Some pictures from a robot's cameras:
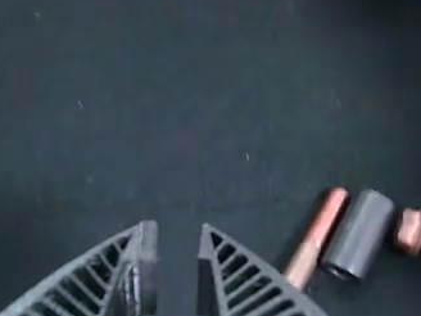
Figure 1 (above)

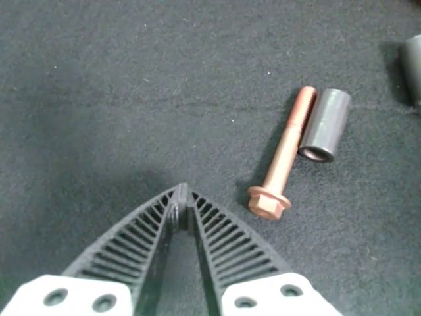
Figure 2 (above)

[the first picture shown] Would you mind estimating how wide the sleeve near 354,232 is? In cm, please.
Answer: approximately 1.7 centimeters
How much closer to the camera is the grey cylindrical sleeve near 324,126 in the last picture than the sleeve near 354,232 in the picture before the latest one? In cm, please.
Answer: 8.0 centimeters
